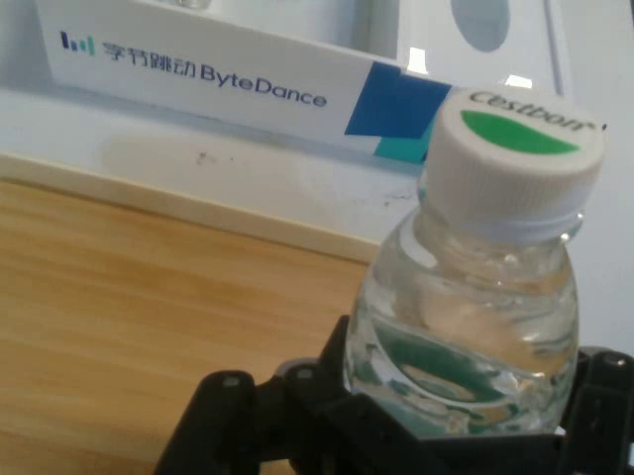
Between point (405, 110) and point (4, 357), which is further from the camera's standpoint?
point (405, 110)

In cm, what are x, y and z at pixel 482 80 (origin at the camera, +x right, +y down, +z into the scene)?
(9.5, -9.0, 34.6)

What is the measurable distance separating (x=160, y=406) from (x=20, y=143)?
170 millimetres

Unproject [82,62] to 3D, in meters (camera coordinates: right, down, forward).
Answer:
(-0.134, -0.099, 0.345)

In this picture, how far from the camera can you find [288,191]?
1.204ft

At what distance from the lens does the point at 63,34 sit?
0.33 meters

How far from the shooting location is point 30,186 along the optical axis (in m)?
0.33

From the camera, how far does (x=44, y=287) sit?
303 millimetres

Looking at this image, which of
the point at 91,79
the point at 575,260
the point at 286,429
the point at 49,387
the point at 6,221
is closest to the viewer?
the point at 286,429

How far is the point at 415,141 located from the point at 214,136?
0.416ft

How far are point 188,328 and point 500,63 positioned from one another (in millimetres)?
235

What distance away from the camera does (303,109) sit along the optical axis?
1.197 feet

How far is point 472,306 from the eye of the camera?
0.15 meters

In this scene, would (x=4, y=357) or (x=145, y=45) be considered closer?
(x=4, y=357)

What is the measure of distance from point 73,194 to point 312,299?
0.467 feet

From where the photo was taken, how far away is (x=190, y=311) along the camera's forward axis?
31.5cm

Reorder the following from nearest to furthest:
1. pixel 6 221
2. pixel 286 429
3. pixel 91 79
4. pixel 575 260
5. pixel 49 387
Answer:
pixel 286 429, pixel 49 387, pixel 6 221, pixel 91 79, pixel 575 260

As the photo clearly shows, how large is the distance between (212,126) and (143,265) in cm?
10.5

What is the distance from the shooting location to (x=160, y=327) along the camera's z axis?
1.008 ft

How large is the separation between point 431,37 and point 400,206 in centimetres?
10.3

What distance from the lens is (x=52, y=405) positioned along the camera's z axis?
10.95 inches

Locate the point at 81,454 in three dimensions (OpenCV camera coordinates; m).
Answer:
(-0.106, 0.098, 0.271)

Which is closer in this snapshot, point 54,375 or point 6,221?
point 54,375
